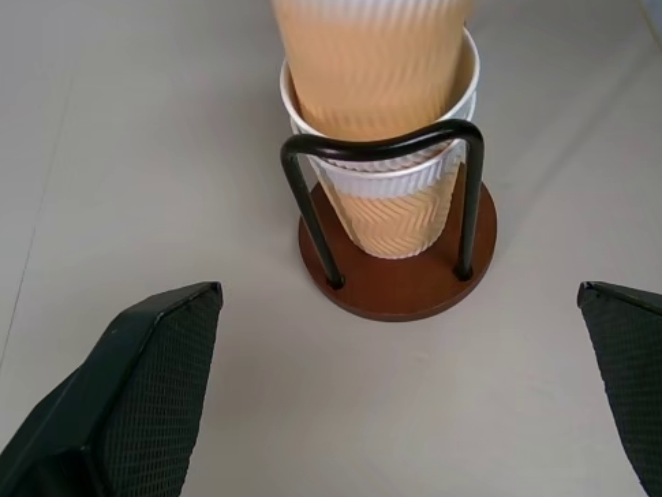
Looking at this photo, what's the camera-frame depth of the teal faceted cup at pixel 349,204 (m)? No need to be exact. Not in the image
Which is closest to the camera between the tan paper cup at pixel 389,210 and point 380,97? point 380,97
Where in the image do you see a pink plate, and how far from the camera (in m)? Not in this picture
